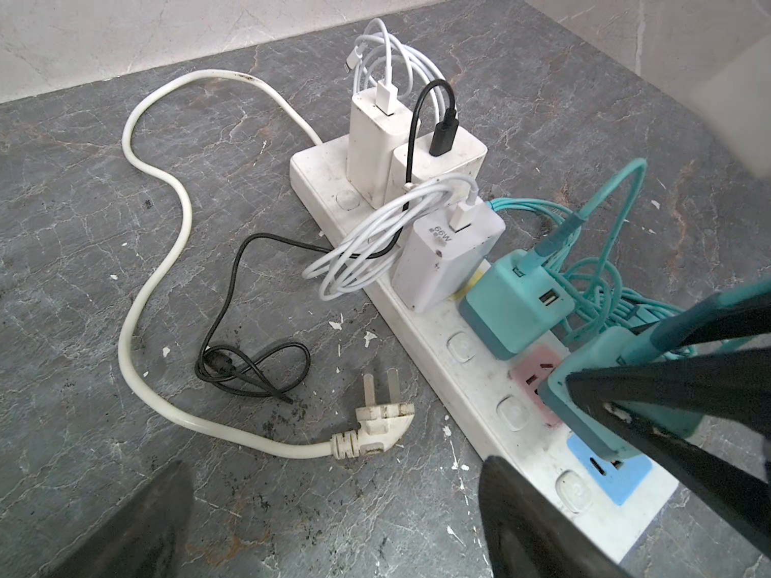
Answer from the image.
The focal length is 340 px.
1. In the gripper's own coordinates, how far up or down is the teal plug seen at (515, 303) from its approach axis?
Up: 0.3 cm.
2. Would the gripper have to move left or right to meet the white power strip?
Right.
3. My fingers vs the smooth white plug seen at (386, 420): how far apart, left to right?
Right: 2.7 cm.
